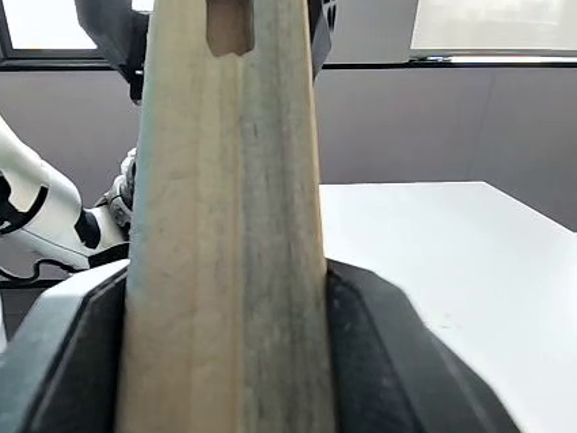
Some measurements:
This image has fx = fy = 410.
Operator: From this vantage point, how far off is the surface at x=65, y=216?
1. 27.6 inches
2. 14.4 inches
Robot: 2.
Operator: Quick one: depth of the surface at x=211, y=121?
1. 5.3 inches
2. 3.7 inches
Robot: 2.
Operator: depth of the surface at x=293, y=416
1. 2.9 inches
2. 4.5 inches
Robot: 1.
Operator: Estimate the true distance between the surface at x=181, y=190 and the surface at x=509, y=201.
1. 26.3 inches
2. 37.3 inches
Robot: 2.
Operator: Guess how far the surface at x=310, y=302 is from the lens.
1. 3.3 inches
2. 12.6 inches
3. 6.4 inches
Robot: 1.
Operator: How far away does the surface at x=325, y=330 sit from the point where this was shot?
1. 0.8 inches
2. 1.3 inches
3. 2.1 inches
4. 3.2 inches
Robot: 4.
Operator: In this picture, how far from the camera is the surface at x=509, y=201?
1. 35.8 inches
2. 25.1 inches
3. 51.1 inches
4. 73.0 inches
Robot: 1.
